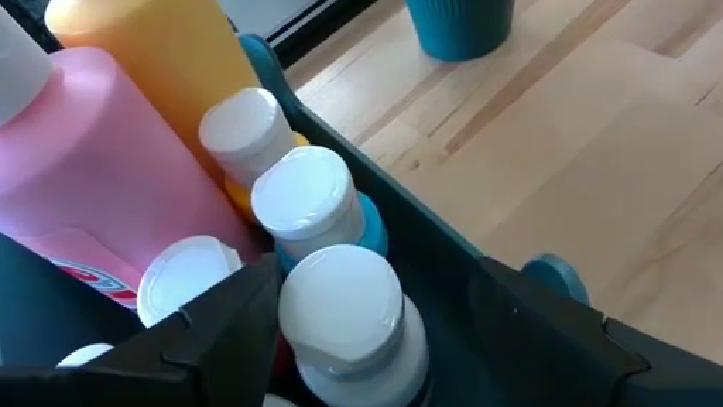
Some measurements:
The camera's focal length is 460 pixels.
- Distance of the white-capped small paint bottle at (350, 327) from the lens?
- 95mm from the camera.
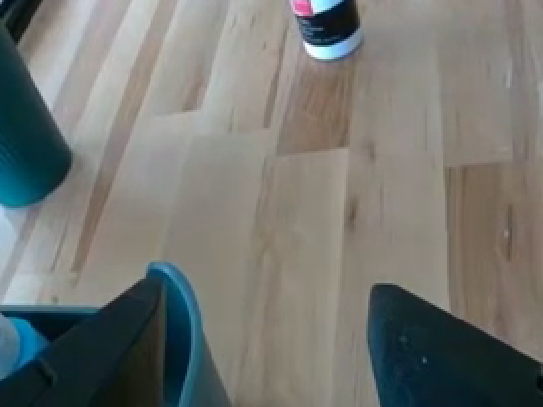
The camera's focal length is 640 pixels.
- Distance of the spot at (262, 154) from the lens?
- 339mm from the camera.
